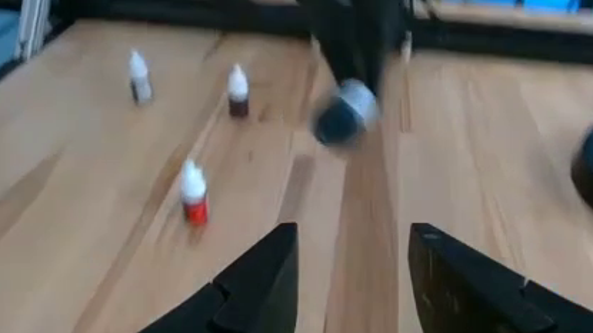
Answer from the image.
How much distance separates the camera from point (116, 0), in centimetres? 59.5 cm
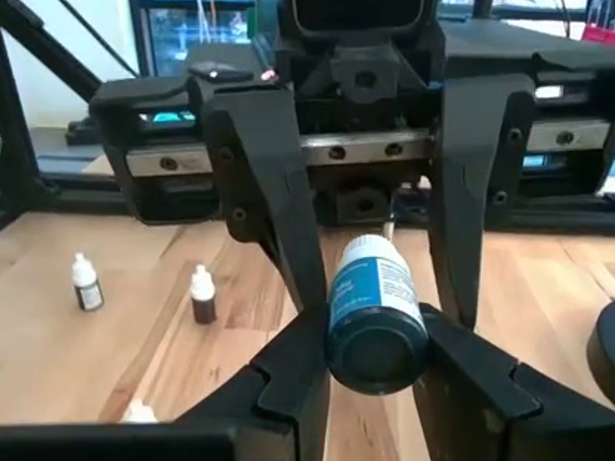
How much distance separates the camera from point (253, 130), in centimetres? 14.8 cm
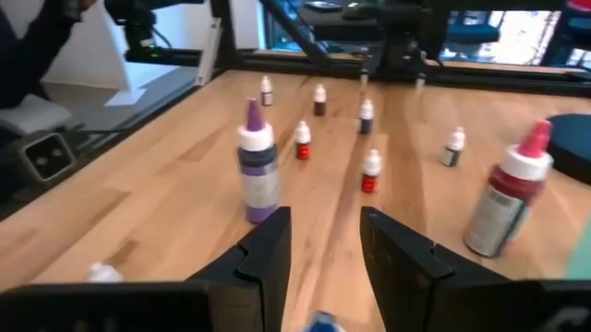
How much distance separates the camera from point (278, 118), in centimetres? 47.4 cm
